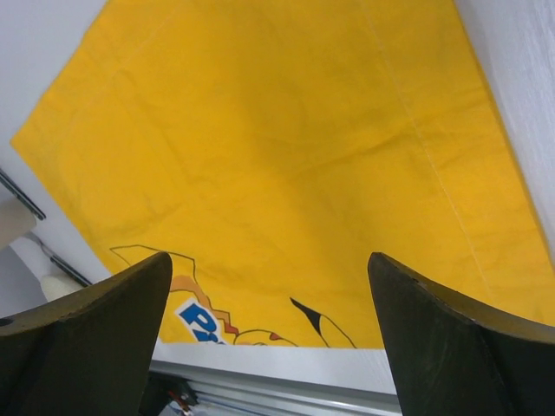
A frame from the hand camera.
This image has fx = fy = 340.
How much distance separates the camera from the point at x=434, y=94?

198 mm.

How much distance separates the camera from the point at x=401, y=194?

239 mm.

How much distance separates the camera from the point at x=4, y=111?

449 mm.

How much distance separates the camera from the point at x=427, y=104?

202 mm.

